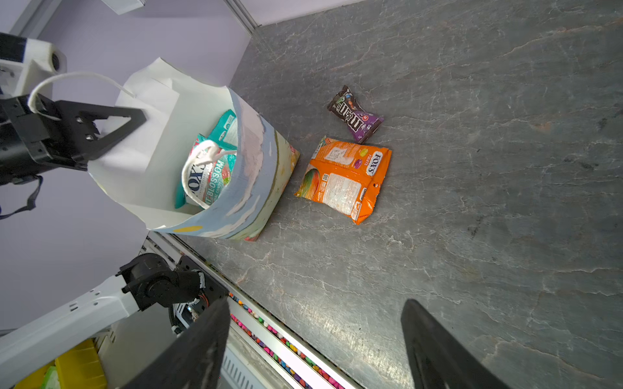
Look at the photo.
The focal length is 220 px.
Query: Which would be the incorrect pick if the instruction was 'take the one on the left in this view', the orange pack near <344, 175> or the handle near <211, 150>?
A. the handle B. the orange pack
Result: B. the orange pack
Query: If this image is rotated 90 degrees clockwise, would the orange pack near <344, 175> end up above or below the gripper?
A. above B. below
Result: B. below
